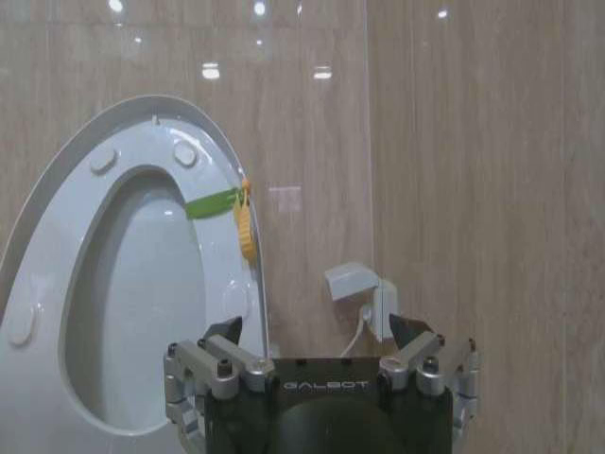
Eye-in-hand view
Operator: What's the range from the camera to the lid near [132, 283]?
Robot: ~50.7 centimeters
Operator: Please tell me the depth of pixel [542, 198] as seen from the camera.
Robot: ~33.3 centimeters
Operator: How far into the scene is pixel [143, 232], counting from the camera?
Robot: ~52.1 centimeters
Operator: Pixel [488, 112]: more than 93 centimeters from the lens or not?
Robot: nope
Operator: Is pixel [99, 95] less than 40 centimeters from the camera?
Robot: nope
